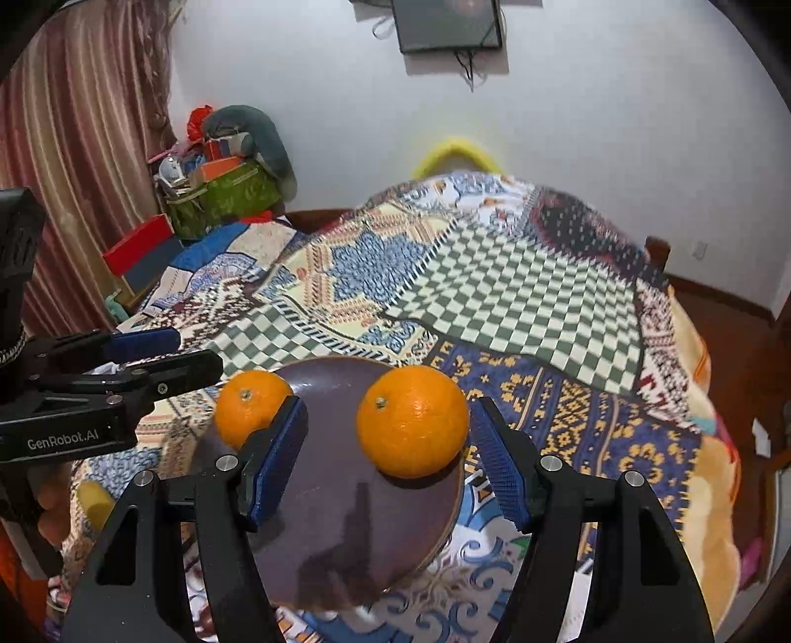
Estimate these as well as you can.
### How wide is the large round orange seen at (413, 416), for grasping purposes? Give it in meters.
0.064 m wide.

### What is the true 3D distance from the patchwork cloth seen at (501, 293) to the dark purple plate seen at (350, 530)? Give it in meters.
About 0.265 m, straight-line.

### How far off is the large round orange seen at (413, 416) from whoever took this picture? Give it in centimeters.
Estimated at 15.4 cm.

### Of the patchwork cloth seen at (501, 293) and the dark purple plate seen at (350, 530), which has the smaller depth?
The dark purple plate is closest.

